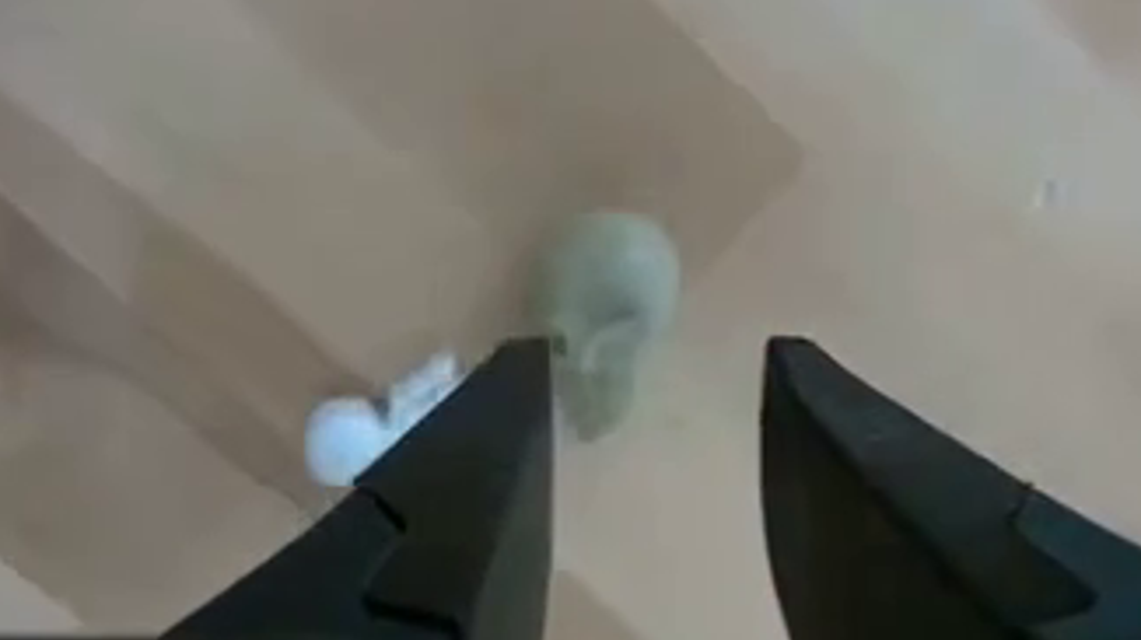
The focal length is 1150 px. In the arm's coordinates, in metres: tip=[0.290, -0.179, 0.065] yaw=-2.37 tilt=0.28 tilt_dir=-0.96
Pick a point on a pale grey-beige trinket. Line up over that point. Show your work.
Pale grey-beige trinket: at (603, 292)
Going straight down, the gripper lands at: (616, 291)
Gap right in the picture ~ -0.001 m
Gap up in the picture ~ 0.000 m
Picture right, in the arm's axes = (cos(yaw), sin(yaw)) = (cos(-2.37), sin(-2.37)) = (-0.717, -0.697)
Picture up, in the arm's axes = (-sin(yaw), cos(yaw)) = (0.697, -0.717)
Move = gap right * picture right + gap up * picture up = -0.001 * (-0.717, -0.697) + 0.000 * (0.697, -0.717) = (0.001, 0.001) m
New position = tip + move = (0.290, -0.179) + (0.001, 0.001) = (0.291, -0.178) m
Length of the move = sqrt(0.001**2 + 0.001**2) = 0.001 m
Lined up before moving (within 0.02 m)? 0.001 < 0.02, so yes
